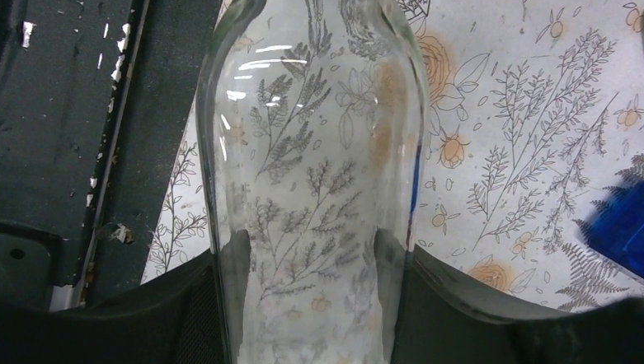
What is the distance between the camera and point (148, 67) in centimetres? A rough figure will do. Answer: 17
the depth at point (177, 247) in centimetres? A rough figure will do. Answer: 21
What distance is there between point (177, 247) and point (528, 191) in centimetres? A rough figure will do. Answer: 23
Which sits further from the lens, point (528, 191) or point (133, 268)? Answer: point (528, 191)
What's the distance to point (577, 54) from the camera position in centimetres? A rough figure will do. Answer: 22
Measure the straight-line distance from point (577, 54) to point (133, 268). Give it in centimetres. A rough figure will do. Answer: 30
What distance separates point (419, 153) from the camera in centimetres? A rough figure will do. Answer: 22
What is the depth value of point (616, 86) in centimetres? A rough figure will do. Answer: 23
